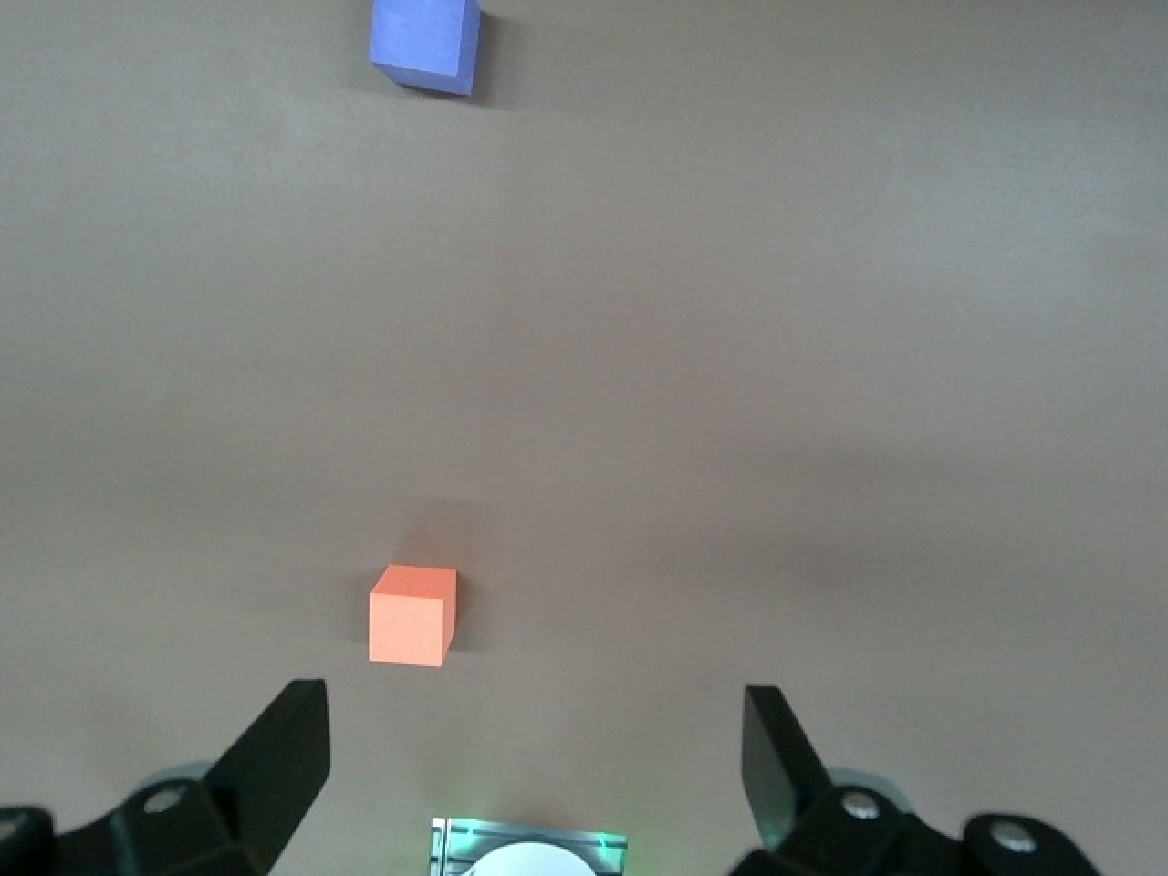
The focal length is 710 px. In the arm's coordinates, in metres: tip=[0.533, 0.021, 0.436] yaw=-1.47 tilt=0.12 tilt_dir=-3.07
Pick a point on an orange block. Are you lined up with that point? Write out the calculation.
Orange block: pixel (411, 601)
Going straight down, the gripper lands at: (571, 391)
Error right in the picture ≈ -0.132 m
Error up in the picture ≈ -0.161 m
Picture right, in the arm's axes = (cos(yaw), sin(yaw)) = (cos(-1.47), sin(-1.47)) = (0.101, -0.995)
Picture up, in the arm's axes = (-sin(yaw), cos(yaw)) = (0.995, 0.101)
Move = error right × picture right + error up × picture up = -0.132 × (0.101, -0.995) + (-0.161) × (0.995, 0.101) = (-0.174, 0.115) m
New position = tip + move = (0.533, 0.021) + (-0.174, 0.115) = (0.359, 0.136) m
Length of the move = √((-0.174)² + 0.115²) = 0.209 m
Lined up (within 0.02 m)? 0.209 ≥ 0.02, so no
